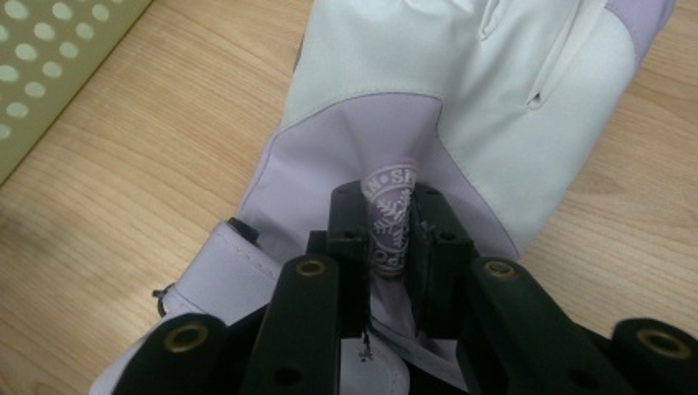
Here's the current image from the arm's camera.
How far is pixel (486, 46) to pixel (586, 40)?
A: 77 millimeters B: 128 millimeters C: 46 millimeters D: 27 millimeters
D
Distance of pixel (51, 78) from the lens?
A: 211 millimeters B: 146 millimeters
A
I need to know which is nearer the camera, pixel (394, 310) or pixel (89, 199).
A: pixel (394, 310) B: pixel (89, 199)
A
